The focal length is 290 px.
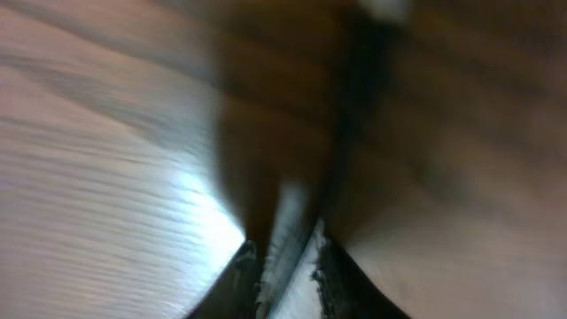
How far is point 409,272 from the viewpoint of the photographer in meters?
0.106

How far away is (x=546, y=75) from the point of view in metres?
0.076

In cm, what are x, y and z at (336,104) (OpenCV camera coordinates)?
(1.6, -1.5, 8.2)

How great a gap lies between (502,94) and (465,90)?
1.0cm

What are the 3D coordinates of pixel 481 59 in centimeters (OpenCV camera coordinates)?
(5.4, -2.6, 7.6)

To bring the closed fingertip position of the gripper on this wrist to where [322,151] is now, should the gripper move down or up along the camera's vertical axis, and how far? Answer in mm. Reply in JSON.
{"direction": "up", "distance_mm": 37}

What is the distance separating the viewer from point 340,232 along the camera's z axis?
100mm

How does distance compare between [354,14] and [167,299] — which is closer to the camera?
[354,14]

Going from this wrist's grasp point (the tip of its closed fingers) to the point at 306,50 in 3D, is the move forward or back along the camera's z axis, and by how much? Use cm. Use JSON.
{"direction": "back", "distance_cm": 1.8}

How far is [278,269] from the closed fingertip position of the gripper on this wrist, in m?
0.014

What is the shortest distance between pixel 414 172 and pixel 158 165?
81 millimetres

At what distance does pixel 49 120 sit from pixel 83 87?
0.017 metres

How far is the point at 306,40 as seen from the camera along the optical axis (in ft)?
0.248

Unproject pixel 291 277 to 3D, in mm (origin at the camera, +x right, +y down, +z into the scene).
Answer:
(4, 45, 109)

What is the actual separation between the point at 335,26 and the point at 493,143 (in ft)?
0.192

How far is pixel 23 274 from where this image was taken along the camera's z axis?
11.3cm

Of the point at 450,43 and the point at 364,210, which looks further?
the point at 364,210

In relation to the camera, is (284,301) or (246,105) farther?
(284,301)

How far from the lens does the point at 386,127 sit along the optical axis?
84 mm

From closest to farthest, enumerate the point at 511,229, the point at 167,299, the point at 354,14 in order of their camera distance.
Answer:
the point at 354,14, the point at 511,229, the point at 167,299

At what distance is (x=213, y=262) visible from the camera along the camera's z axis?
4.22 inches

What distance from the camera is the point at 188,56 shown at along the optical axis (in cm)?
7.7

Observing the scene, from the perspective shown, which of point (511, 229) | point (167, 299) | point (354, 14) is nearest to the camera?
point (354, 14)

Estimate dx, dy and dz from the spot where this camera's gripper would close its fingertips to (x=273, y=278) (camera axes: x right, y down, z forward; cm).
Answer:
(-0.3, 1.1, 1.4)

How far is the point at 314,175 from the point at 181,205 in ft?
0.151

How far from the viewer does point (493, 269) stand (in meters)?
0.103

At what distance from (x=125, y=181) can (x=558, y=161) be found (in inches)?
5.30
